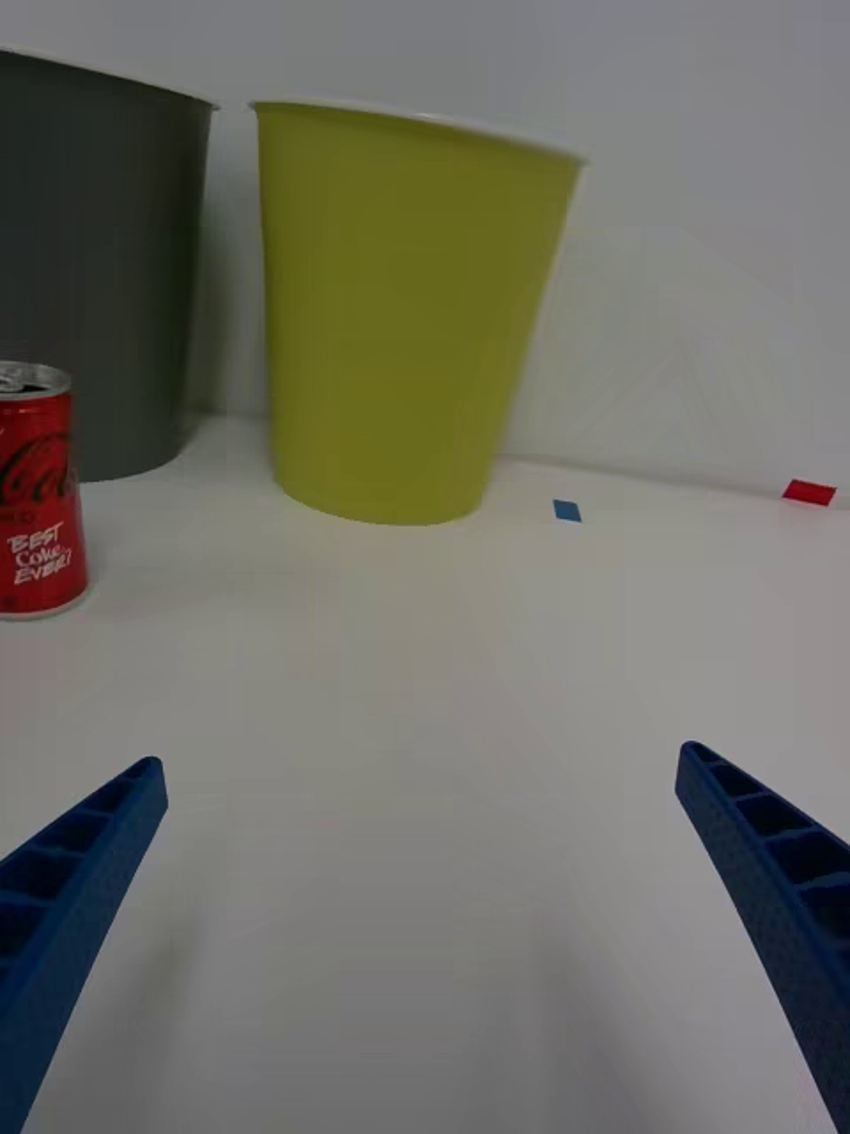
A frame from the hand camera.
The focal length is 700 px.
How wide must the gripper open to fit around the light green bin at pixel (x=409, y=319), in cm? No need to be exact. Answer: The real width of the light green bin at pixel (x=409, y=319) is roughly 17 centimeters.
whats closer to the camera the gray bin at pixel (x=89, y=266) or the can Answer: In the comparison between the gray bin at pixel (x=89, y=266) and the can, the closer to the camera is the can.
